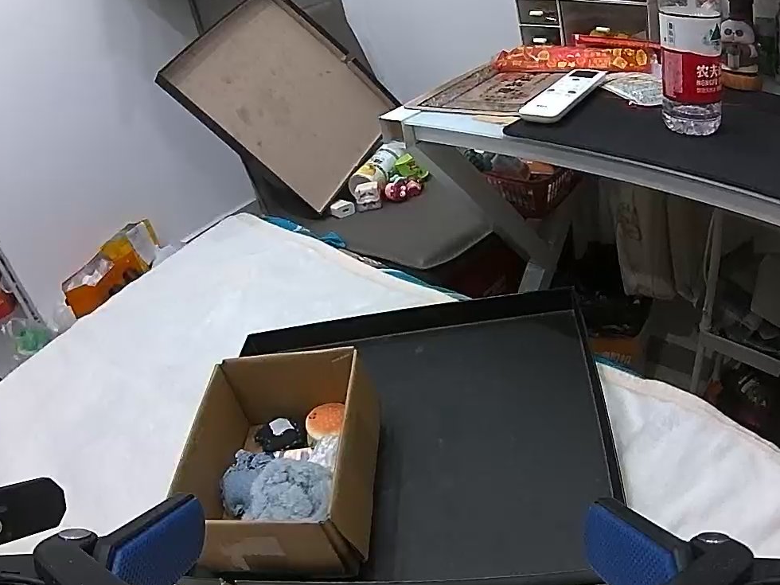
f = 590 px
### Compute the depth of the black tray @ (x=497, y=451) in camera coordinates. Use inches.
About 22 in

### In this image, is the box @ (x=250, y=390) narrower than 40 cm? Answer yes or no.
Yes

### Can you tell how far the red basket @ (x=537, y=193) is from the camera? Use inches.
About 34 in

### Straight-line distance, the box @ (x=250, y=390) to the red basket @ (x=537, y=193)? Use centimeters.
About 54 cm

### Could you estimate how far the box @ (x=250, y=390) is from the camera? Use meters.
About 0.63 m

